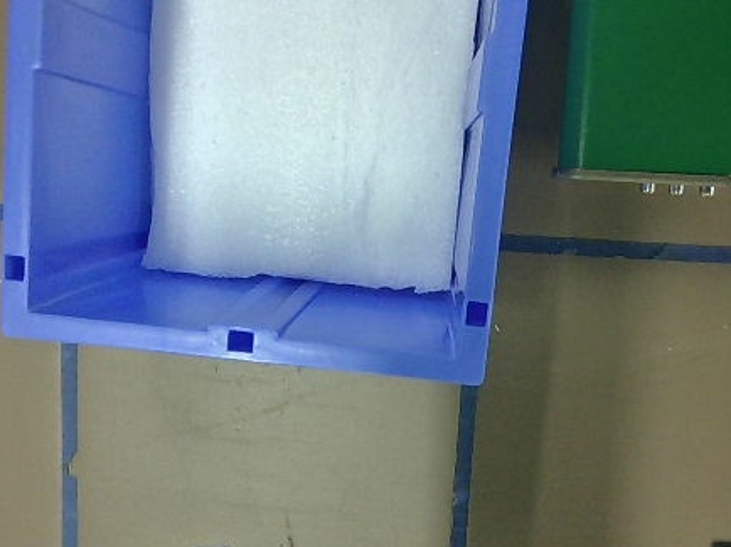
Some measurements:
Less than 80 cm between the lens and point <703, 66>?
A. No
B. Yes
B

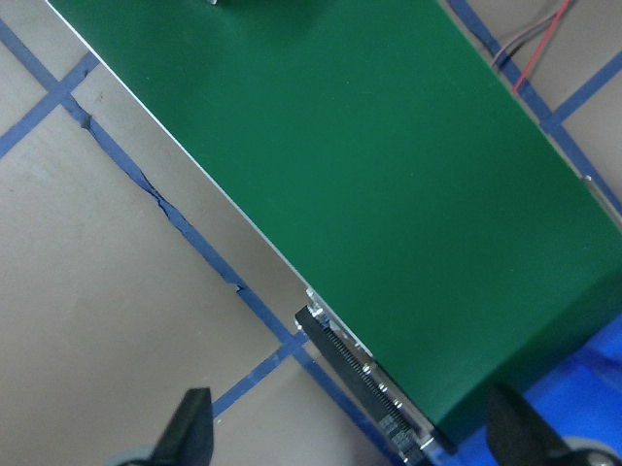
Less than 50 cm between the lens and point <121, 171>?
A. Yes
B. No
A

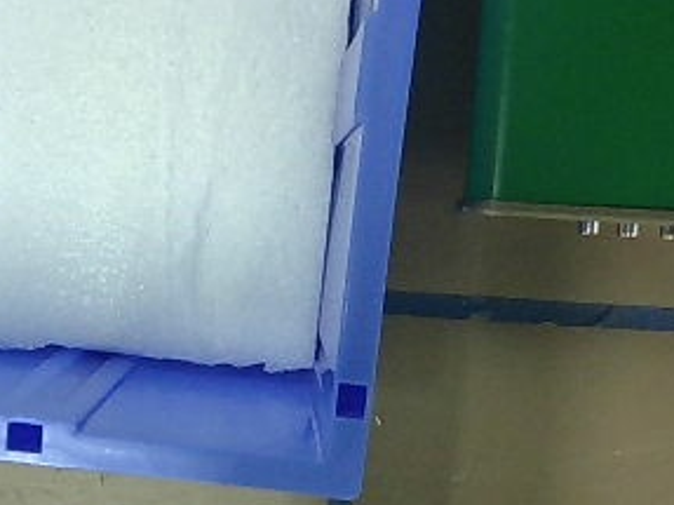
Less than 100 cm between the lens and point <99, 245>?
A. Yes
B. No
A

